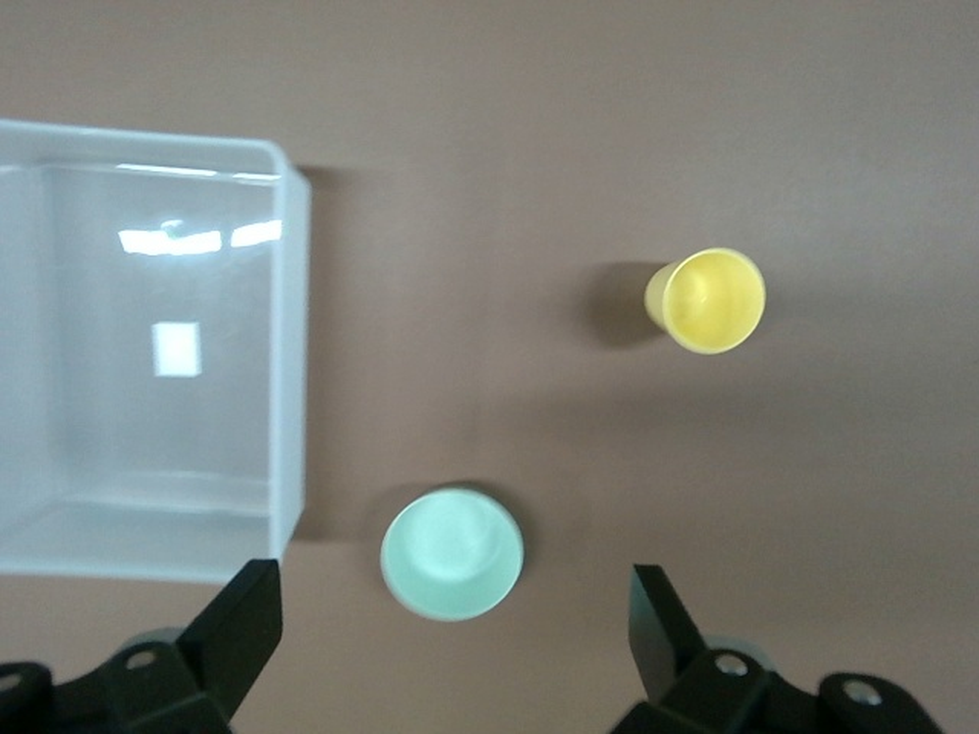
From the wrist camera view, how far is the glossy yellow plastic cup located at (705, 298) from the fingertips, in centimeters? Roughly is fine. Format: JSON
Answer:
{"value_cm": 42}
